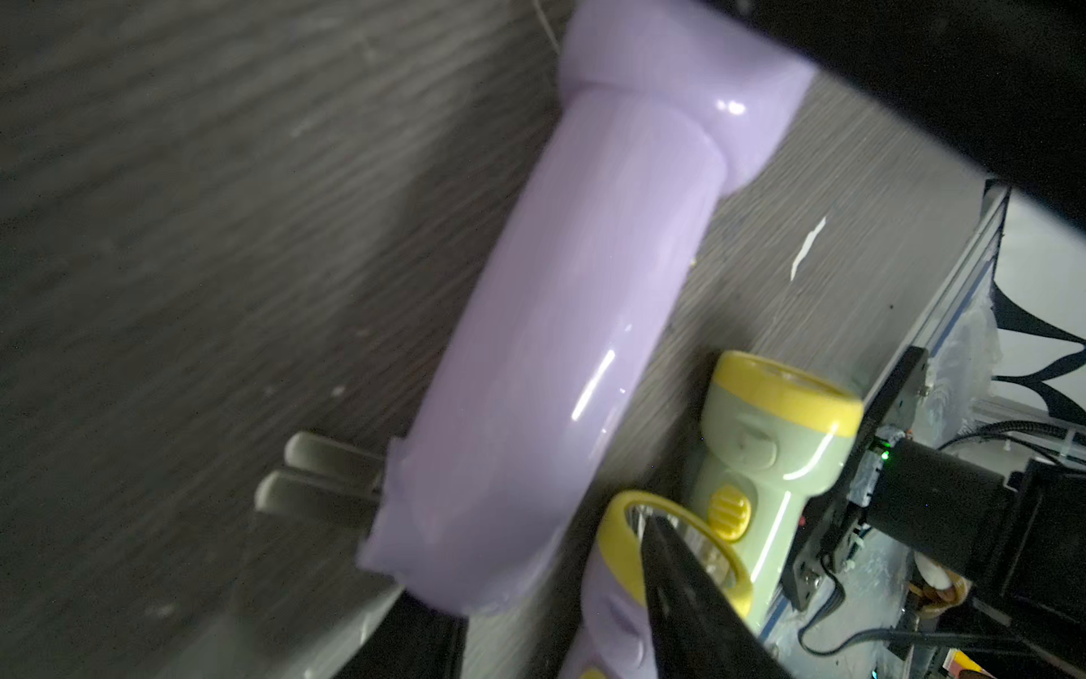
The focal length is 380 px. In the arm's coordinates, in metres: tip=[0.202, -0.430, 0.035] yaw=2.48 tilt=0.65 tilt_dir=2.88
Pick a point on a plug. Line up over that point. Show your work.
Plug: at (323, 499)
Going straight down, the gripper lands at: (522, 505)
Offset right in the picture: about -0.047 m
Offset up in the picture: about 0.021 m
Picture right, in the arm's axes = (cos(yaw), sin(yaw)) = (cos(2.48), sin(2.48)) = (-0.789, 0.614)
Picture up, in the arm's axes = (-sin(yaw), cos(yaw)) = (-0.614, -0.789)
Move = offset right * picture right + offset up * picture up = -0.047 * (-0.789, 0.614) + 0.021 * (-0.614, -0.789) = (0.024, -0.045) m
Goal = tip + move = (0.202, -0.430) + (0.024, -0.045) = (0.226, -0.475) m
Distance to move = sqrt(0.024^2 + (-0.045)^2) = 0.051 m
Lined up to begin with (within 0.02 m)? 0.051 >= 0.02, so no
